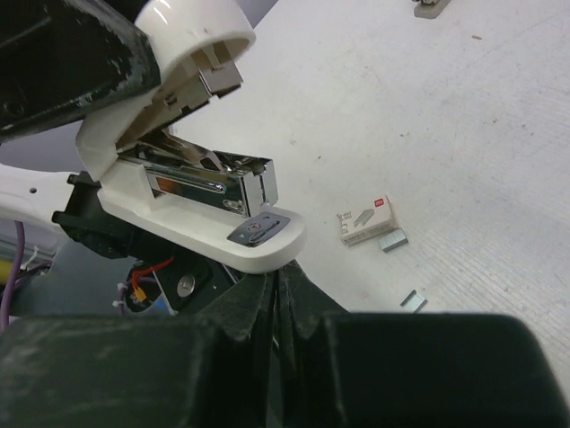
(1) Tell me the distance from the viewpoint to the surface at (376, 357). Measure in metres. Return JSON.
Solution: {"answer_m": 0.031}
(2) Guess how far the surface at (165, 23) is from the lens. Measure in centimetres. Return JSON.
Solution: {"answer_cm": 8.3}
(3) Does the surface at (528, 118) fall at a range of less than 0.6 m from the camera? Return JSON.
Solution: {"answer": true}
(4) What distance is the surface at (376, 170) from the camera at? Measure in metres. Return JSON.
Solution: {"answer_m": 0.372}
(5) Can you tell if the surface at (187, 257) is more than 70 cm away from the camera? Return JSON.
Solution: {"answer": false}
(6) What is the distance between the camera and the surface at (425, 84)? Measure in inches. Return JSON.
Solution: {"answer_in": 15.1}
